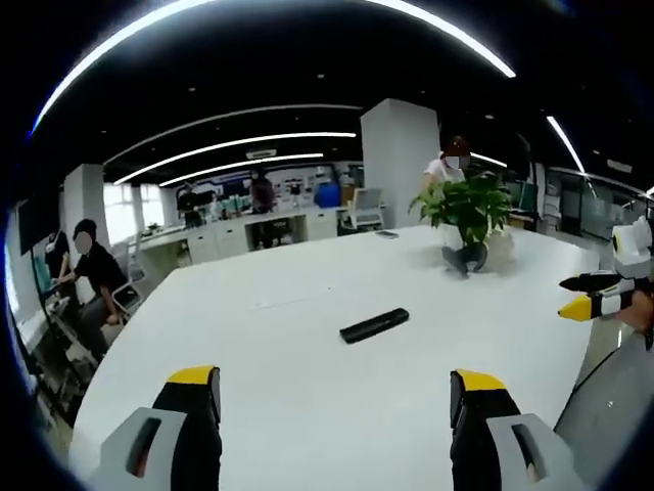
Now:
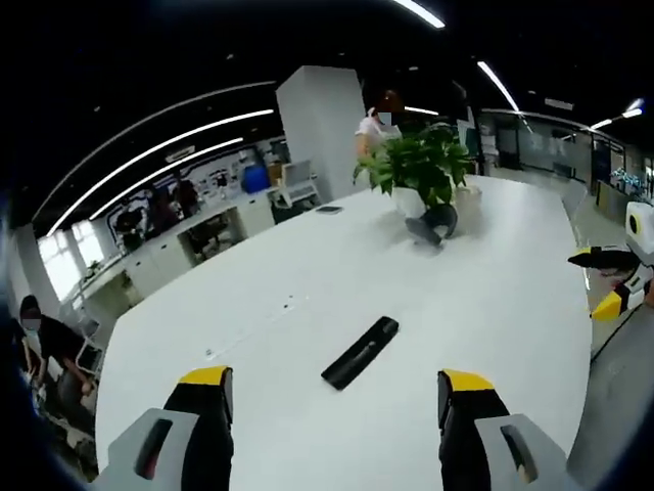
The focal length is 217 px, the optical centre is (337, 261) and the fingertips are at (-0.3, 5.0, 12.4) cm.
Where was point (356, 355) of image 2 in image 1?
[372, 325]
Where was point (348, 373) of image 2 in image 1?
[362, 335]
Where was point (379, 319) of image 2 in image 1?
[396, 309]
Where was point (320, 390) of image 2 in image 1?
[335, 342]
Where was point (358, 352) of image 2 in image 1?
[373, 324]
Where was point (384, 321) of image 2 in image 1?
[400, 311]
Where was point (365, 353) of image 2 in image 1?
[379, 326]
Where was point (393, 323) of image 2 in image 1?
[406, 314]
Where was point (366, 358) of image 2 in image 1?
[378, 329]
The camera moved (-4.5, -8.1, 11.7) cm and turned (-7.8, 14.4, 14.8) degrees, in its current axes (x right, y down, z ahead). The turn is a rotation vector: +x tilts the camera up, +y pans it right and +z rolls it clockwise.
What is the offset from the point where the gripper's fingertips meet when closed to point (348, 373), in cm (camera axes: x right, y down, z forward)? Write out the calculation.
Same point in image 1: (362, 335)
Lens distortion: too large to triangulate
Estimated depth ≈ 28.3 cm
Right of the camera ≈ 1.7 cm
Down from the camera ≈ 16.2 cm
From the fingertips = (right, down, depth) - fingertips = (1.7, 16.2, 28.3) - (-0.3, 5.0, 12.4) = (2.0, 11.2, 15.9) cm
Between the fingers? no
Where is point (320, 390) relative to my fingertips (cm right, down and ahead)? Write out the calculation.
Same point in image 1: (335, 342)
Lens distortion: too large to triangulate
Estimated depth ≈ 27.4 cm
Right of the camera ≈ -2.4 cm
Down from the camera ≈ 18.6 cm
From the fingertips = (right, down, depth) - fingertips = (-2.4, 18.6, 27.4) - (-0.3, 5.0, 12.4) = (-2.1, 13.6, 15.0) cm
Between the fingers? no
